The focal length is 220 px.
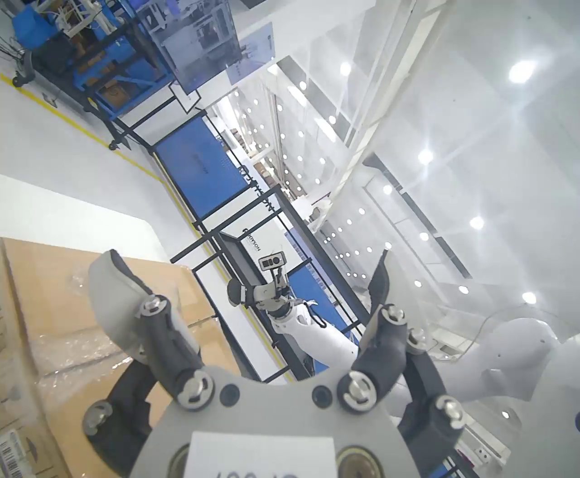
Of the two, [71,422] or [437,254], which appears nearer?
[71,422]

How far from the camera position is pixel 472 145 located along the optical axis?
3746 mm

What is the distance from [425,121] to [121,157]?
17.765 feet

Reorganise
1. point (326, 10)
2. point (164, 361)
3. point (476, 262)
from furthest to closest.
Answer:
point (476, 262), point (326, 10), point (164, 361)

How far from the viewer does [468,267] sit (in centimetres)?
441.9

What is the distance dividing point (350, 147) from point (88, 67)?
15.140 feet

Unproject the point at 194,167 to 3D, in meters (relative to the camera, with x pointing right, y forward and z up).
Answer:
(-1.323, 3.446, 1.217)

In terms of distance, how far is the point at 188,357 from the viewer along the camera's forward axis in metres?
0.06

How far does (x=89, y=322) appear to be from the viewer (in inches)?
7.43

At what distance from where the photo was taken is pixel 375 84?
170.10 inches

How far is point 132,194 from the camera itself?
2.18 m

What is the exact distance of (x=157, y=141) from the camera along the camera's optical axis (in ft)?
11.53

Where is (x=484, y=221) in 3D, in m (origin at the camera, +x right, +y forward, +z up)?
(3.892, 3.865, 0.405)

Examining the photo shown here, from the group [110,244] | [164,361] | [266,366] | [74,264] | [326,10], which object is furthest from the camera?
[326,10]

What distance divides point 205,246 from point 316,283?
67.85 inches

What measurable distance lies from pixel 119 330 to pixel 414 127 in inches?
229.86

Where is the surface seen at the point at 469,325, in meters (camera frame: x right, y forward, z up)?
(4.161, 4.449, -1.789)

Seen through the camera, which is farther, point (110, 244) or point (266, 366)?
point (266, 366)

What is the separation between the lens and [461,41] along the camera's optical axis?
3599mm

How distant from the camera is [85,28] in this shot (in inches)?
72.96

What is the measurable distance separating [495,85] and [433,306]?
4677 mm

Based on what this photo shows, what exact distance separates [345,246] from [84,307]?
5.88m

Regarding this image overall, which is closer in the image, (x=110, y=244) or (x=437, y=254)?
(x=110, y=244)
